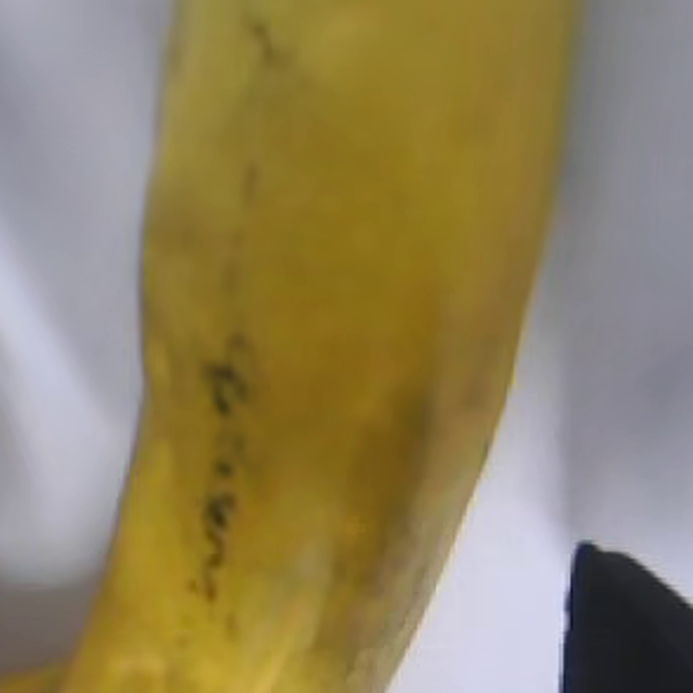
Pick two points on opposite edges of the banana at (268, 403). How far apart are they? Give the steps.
Real span: about 3.6 cm
Endpoints: (143, 371), (483, 459)
Span in pixels = sqrt((483 - 143)^2 + (459 - 371)^2) = 351 px
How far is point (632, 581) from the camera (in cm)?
11.1
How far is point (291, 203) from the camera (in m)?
0.102
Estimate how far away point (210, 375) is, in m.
0.114
